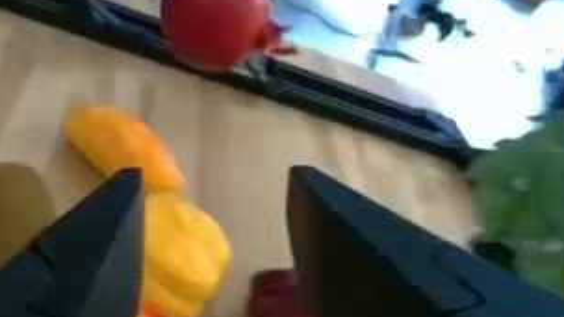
Estimate the true distance between pixel x=30, y=228 and pixel x=104, y=67.
About 289 mm
If I'm looking through this camera, how far away is pixel x=273, y=251?
About 538 mm
Any idea how far pixel x=550, y=41 is from pixel x=273, y=251?
About 4268 mm
